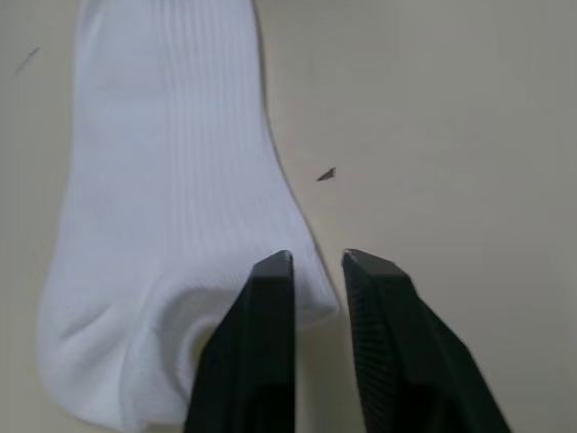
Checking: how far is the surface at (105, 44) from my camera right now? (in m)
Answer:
0.17 m
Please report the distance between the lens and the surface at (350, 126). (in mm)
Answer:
136 mm
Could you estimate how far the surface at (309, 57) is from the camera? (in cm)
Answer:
15 cm
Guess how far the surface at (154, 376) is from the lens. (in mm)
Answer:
98 mm
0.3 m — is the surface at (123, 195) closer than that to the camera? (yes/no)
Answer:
Yes
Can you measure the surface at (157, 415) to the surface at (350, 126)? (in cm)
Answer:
10 cm
